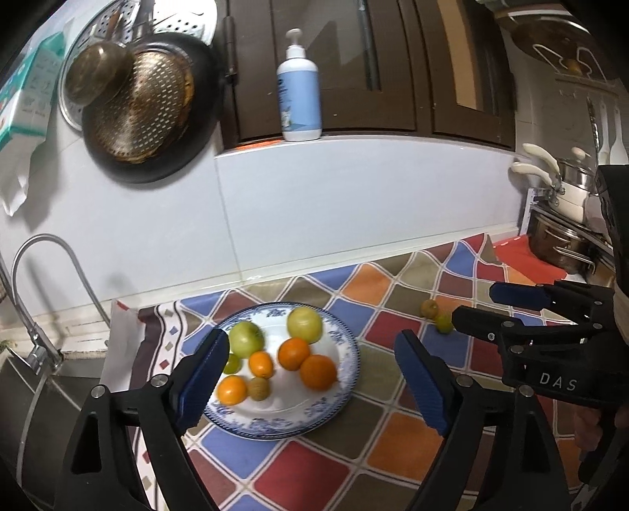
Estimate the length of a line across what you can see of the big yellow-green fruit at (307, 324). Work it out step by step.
Physical size ≈ 4.8 cm
Edge pixels: (287, 317), (322, 330)
Size in pixels = √((322 − 287)² + (330 − 317)²) = 37 px
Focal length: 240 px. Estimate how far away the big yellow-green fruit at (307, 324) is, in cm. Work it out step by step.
Distance = focal length × physical size ÷ size in pixels = 240 × 4.8 ÷ 37 = 31.1 cm
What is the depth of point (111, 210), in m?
0.275
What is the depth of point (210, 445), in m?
0.188
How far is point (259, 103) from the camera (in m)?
0.320
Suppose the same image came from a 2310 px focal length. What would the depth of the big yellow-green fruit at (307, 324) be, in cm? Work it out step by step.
Distance = focal length × physical size ÷ size in pixels = 2310 × 4.8 ÷ 37 = 299.7 cm
